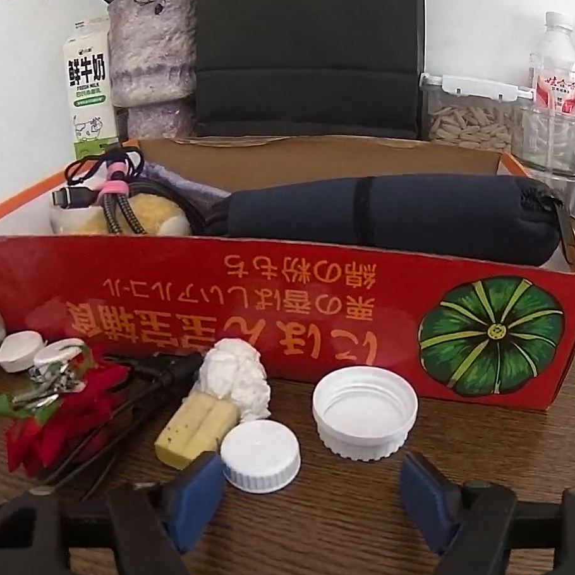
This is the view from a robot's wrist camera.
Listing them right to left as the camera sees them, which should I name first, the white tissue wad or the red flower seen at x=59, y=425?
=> The white tissue wad.
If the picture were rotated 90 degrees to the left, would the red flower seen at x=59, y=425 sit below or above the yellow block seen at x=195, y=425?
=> Below.
